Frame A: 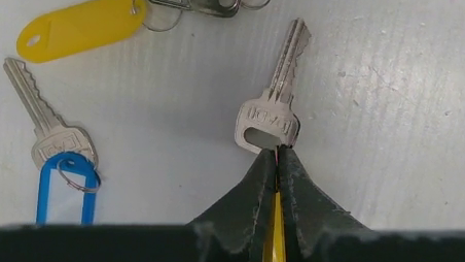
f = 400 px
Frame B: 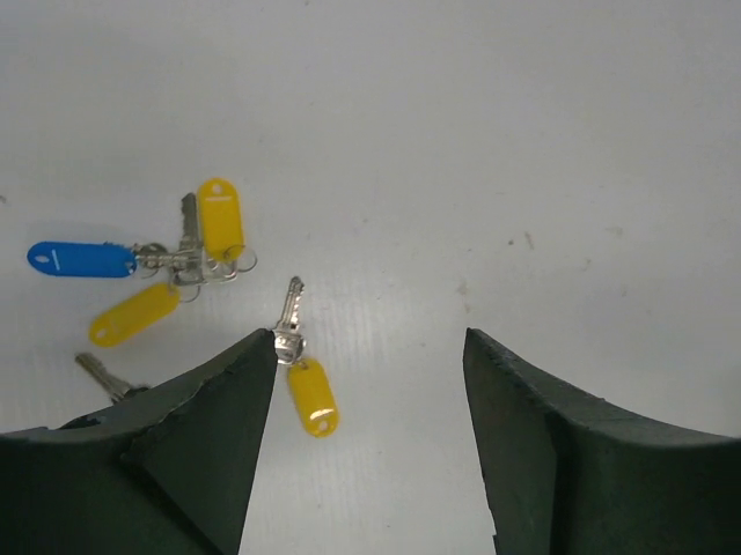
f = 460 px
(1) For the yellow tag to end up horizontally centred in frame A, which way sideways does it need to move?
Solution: Right.
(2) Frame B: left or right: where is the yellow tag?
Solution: Left.
